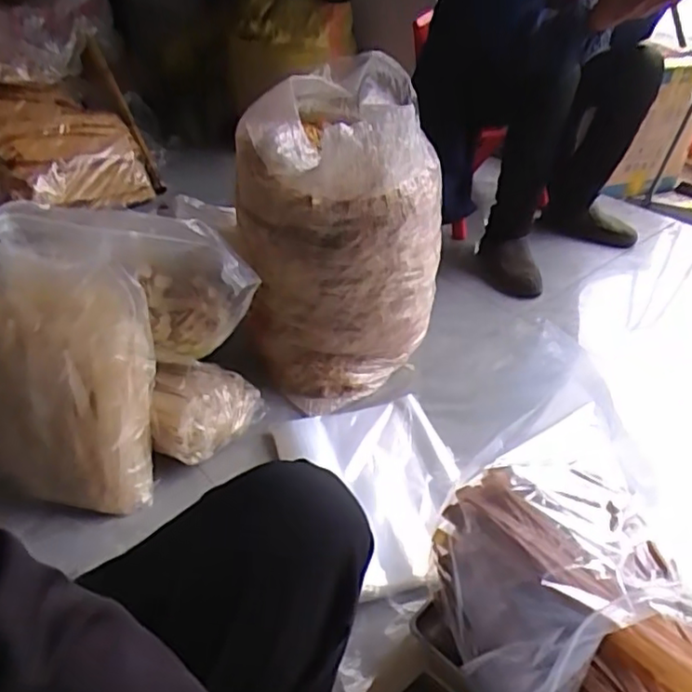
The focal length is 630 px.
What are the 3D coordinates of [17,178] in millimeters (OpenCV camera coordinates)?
(-832, -425, 1592)

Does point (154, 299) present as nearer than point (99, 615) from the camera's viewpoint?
No

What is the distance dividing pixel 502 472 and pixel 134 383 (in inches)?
21.11

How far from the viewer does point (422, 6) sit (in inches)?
53.58

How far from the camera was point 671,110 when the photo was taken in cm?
172.8

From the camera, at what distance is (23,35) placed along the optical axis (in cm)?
187.3

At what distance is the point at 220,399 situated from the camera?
1.01 meters

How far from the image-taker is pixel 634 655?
1.817ft

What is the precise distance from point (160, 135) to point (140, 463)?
1662mm

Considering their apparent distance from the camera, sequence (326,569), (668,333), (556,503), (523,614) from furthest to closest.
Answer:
(668,333) > (556,503) > (523,614) > (326,569)

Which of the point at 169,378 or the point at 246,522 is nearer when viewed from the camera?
the point at 246,522

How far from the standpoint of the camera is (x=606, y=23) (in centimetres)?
107.0

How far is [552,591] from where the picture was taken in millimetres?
527

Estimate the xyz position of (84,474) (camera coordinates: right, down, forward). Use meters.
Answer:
(-0.388, 0.191, 0.932)

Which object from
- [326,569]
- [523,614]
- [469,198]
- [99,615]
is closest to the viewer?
[99,615]

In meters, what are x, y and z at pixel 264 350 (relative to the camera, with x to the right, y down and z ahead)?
(-0.153, 0.008, 1.179)

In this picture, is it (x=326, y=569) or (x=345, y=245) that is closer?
(x=326, y=569)

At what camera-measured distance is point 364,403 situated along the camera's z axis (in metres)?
1.15

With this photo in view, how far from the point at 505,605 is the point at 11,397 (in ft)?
2.45

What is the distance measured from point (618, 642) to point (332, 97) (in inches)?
38.51

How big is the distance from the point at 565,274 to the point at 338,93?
0.70 metres

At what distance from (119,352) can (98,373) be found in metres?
0.04

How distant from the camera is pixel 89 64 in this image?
2.12 metres
